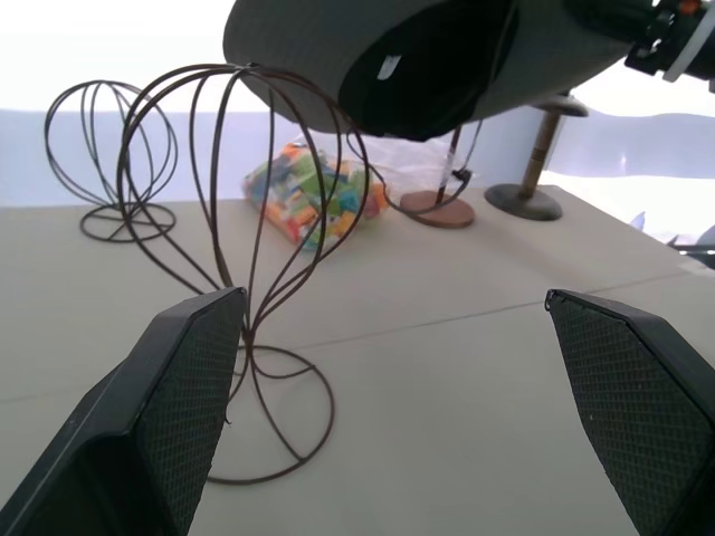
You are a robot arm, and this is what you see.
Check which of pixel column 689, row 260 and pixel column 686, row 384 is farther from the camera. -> pixel column 689, row 260
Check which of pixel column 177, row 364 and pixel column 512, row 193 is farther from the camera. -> pixel column 512, row 193
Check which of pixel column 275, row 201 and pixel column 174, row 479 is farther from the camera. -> pixel column 275, row 201
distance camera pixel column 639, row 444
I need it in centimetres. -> 7.1 cm
